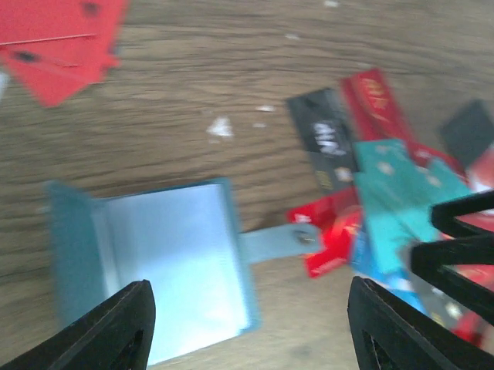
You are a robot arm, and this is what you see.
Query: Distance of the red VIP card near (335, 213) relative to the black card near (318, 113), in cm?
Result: Roughly 8.5 centimetres
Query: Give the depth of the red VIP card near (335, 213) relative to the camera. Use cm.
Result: Roughly 24.2 centimetres
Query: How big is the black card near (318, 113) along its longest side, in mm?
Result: Roughly 85 millimetres
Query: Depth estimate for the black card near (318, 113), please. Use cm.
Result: Roughly 25.4 centimetres
